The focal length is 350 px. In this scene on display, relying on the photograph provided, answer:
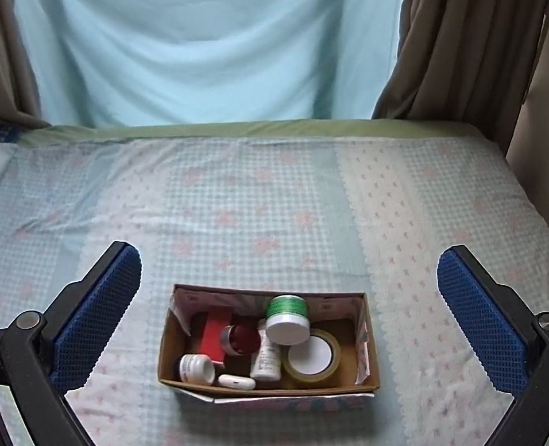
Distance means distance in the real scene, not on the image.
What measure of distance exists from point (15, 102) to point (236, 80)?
2.653 feet

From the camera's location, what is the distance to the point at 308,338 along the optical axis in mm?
550

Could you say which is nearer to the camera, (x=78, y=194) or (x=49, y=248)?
(x=49, y=248)

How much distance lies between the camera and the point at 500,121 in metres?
0.977

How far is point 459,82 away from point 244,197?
751mm

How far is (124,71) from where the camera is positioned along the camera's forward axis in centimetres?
105.0

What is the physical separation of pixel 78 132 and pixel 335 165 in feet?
2.590

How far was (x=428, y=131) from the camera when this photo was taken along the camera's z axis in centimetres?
96.6

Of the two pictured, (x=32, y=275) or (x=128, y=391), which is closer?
(x=128, y=391)

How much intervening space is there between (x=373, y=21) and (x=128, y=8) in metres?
0.795

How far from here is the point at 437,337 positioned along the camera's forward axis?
1.970ft

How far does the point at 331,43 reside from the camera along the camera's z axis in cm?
102.3

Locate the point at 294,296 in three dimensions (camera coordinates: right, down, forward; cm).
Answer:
(3.1, 12.1, 56.9)

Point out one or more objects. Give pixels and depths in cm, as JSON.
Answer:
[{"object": "green-and-white jar", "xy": [288, 318], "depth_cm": 53.1}, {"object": "white bottle", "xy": [266, 360], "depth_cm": 54.5}, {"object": "blue sheet", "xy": [205, 13], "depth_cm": 92.0}, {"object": "white earbud case", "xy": [236, 381], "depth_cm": 52.6}, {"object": "cardboard box", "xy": [366, 369], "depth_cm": 50.7}, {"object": "dark red jar", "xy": [240, 338], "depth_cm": 54.4}]

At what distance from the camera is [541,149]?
880mm

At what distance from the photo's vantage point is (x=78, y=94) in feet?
3.682

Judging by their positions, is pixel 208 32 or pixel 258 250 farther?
pixel 208 32

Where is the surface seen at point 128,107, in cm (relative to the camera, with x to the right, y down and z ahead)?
(-53.9, -39.9, 116.4)
